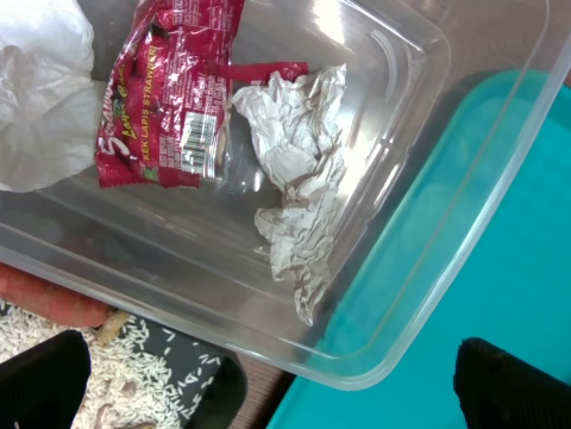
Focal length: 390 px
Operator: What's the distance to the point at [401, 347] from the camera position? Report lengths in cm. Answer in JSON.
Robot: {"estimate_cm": 15.7}
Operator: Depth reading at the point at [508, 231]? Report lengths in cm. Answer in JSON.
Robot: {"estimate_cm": 27.3}
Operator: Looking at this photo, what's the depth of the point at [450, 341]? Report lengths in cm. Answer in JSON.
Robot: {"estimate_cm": 28.2}
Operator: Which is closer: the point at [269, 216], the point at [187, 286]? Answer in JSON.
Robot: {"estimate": "point at [269, 216]"}
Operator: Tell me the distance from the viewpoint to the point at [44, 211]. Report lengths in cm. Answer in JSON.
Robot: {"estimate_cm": 21.1}
